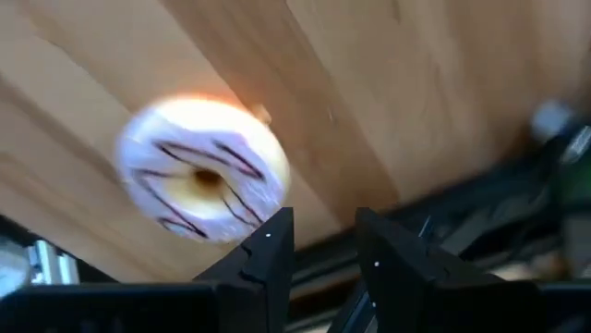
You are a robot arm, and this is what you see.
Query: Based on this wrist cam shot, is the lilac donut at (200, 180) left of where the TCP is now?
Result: Yes.
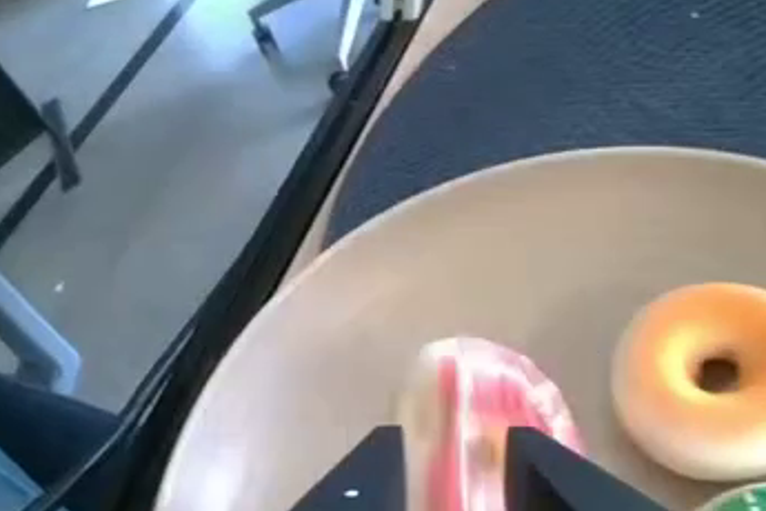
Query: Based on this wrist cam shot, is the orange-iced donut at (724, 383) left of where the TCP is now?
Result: No.
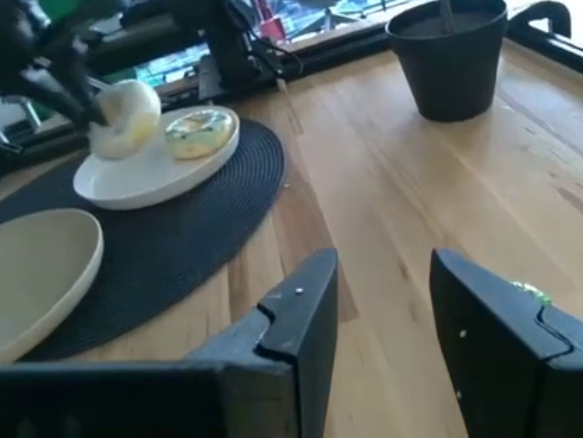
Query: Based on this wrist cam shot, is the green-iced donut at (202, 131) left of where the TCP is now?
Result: Yes.
